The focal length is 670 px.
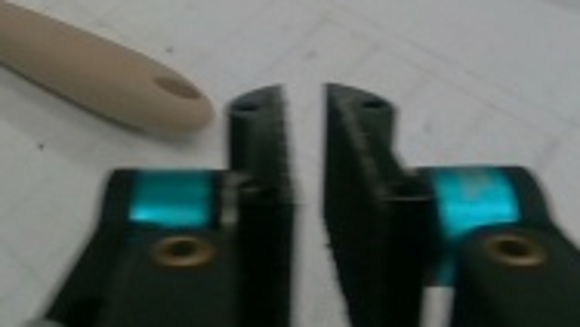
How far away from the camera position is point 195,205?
0.082 m

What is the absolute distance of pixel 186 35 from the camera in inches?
8.32

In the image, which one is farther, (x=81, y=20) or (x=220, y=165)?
(x=81, y=20)

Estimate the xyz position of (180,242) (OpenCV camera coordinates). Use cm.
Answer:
(-1.2, 0.8, 7.1)

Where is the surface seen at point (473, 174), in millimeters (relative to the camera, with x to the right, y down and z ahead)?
(23, 1, 87)

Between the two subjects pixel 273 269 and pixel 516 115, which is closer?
pixel 273 269

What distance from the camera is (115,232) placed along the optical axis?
3.12 inches

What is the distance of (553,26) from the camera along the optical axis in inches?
8.42

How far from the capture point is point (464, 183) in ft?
0.280

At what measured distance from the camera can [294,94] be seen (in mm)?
197

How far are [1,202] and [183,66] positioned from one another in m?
0.067

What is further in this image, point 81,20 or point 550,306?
point 81,20

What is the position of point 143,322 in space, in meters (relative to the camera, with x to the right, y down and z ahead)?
(-0.013, 0.014, 0.060)

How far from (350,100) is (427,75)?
4.01 inches

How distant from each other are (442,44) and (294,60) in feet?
0.151

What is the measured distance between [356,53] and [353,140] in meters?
0.116

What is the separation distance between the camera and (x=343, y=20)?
216 mm

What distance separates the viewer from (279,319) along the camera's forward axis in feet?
0.275

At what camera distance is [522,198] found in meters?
0.084

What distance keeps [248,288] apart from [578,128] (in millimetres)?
139

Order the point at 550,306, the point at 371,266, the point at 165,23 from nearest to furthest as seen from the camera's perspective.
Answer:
the point at 550,306 → the point at 371,266 → the point at 165,23

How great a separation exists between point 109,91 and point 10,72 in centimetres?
4.3

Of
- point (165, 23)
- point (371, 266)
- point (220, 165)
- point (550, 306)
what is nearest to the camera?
point (550, 306)
